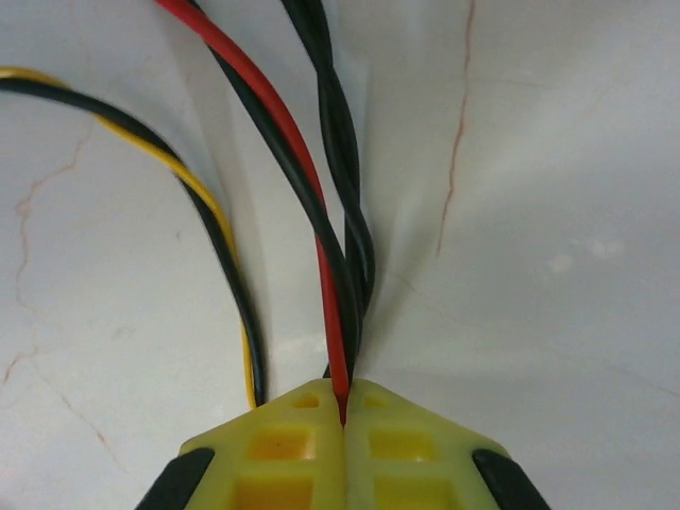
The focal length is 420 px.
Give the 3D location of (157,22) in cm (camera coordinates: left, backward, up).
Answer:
(3.5, -8.1, 4.5)

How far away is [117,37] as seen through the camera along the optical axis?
83 mm

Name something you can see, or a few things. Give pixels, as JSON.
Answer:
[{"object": "red cable", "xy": [330, 317]}]

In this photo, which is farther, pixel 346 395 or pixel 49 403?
pixel 49 403

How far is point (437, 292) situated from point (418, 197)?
2.3 cm

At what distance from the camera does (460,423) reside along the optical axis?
0.108 meters

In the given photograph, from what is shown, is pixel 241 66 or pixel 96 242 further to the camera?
pixel 96 242

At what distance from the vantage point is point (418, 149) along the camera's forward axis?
0.271 feet

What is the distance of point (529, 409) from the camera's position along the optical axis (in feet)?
0.337

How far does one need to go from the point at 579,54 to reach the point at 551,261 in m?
0.039

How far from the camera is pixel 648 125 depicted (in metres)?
0.075

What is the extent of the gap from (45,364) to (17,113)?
0.074 m

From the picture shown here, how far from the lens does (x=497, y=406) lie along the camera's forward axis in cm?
10.4

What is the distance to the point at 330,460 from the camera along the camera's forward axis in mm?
61

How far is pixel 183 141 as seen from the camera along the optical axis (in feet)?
0.293

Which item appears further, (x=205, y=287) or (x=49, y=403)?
(x=49, y=403)

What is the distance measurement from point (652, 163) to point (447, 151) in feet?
0.123

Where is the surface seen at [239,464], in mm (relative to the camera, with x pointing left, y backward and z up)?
(14, -60, -31)
